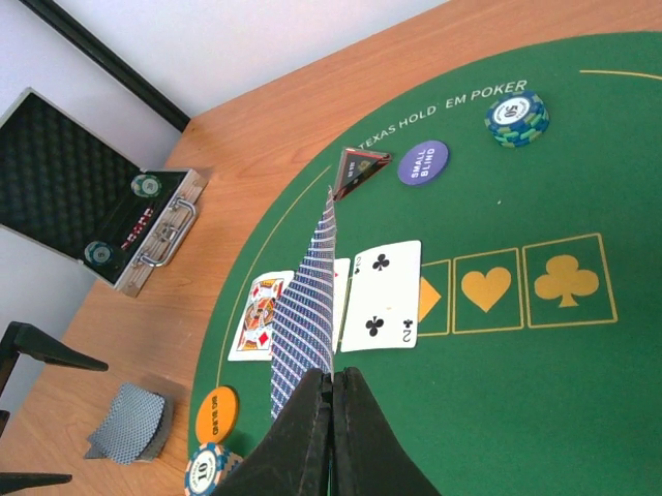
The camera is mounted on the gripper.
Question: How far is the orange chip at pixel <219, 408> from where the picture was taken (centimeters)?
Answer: 34.5 centimeters

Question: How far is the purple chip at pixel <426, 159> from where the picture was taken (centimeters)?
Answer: 34.7 centimeters

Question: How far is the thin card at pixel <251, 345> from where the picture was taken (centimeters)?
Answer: 36.1 centimeters

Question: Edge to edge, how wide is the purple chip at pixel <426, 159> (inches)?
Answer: 1.8 inches

